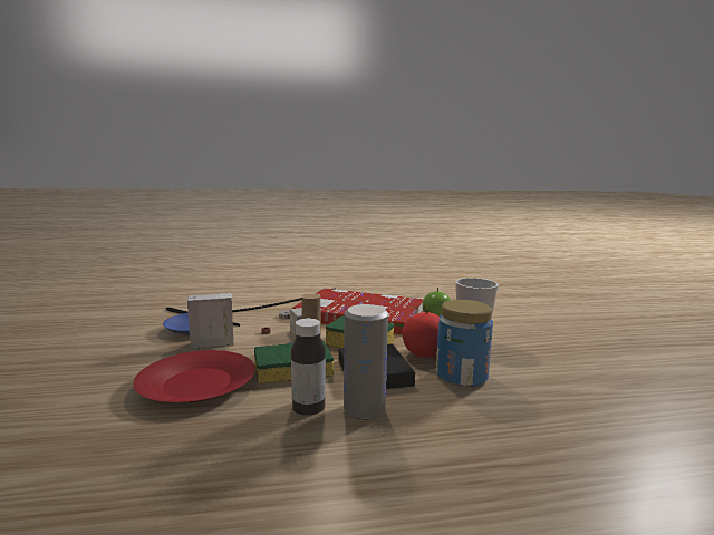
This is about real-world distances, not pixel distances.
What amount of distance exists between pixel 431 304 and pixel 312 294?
25.8cm

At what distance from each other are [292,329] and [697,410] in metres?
0.61

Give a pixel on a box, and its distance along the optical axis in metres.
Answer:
(210, 320), 0.766 metres

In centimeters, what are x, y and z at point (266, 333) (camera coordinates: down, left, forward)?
(12.1, 16.5, 83.5)

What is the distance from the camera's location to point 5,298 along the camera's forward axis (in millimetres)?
1032

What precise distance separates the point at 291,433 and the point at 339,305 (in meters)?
0.41

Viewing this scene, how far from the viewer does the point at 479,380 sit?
0.65 m

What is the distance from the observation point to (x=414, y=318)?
29.00 inches

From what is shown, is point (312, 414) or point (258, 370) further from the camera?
point (258, 370)

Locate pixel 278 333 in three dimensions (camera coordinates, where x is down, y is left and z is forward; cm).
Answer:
(12.1, 14.4, 84.1)

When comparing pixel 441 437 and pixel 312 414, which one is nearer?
pixel 441 437

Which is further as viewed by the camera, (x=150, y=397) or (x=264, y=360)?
(x=264, y=360)

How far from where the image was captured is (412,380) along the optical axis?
2.120ft

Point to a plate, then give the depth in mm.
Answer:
(194,376), 662 mm

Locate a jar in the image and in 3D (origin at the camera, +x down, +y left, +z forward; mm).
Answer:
[464, 342], at (103, -147, 630)

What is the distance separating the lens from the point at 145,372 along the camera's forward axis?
64.3 cm

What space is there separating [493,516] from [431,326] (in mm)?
332

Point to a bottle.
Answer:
(308,368)

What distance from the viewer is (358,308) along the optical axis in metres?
0.56

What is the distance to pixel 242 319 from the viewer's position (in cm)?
91.5

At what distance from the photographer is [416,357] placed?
2.453 feet
